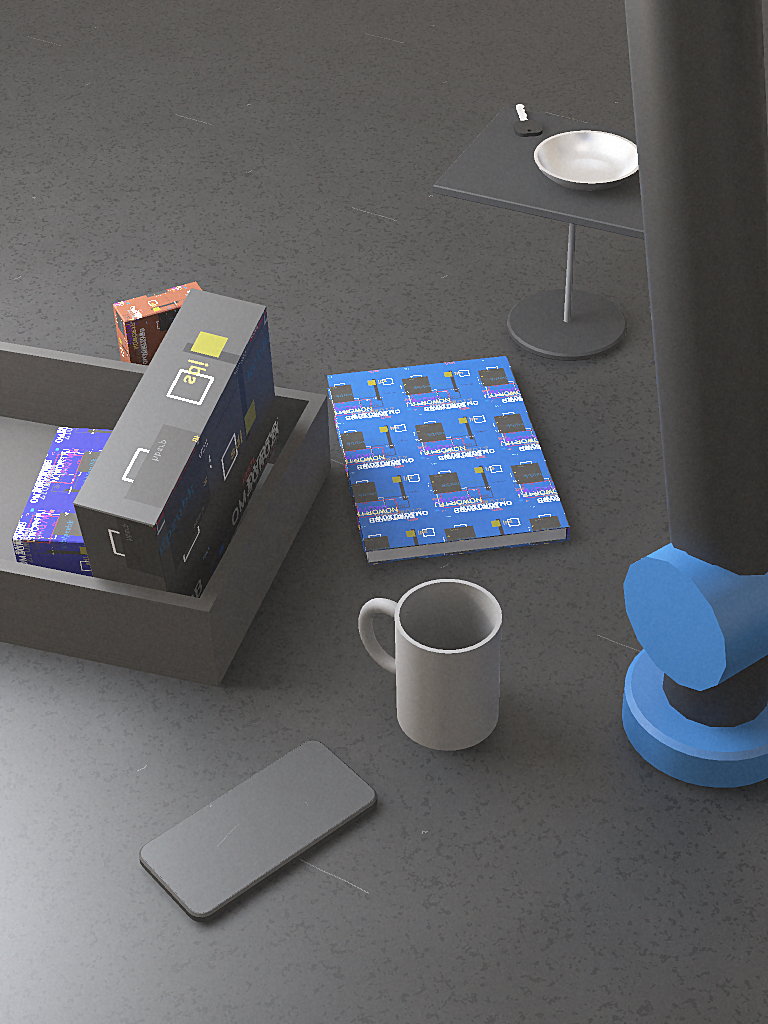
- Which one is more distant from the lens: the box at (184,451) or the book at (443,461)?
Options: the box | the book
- the book
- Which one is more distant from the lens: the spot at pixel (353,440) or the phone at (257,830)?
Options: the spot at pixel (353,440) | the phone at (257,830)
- the spot at pixel (353,440)
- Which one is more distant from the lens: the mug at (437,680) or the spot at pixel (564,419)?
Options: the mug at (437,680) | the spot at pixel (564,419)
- the spot at pixel (564,419)
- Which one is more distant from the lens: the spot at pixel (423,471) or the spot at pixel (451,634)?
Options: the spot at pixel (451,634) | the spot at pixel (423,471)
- the spot at pixel (423,471)
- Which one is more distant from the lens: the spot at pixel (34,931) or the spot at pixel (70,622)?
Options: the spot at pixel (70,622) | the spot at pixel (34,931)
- the spot at pixel (70,622)
